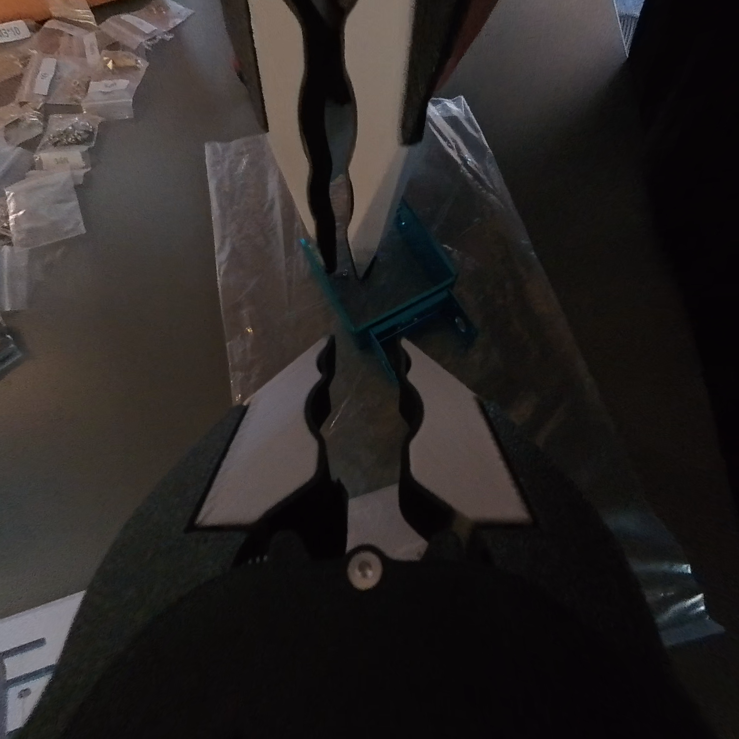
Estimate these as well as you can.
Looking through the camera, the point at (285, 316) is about 0.17 m away.
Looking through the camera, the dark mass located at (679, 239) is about 0.16 m away.
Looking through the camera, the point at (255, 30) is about 0.12 m away.
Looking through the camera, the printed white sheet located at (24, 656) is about 0.14 m away.
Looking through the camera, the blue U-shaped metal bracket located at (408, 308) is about 0.14 m away.
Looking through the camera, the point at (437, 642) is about 0.04 m away.
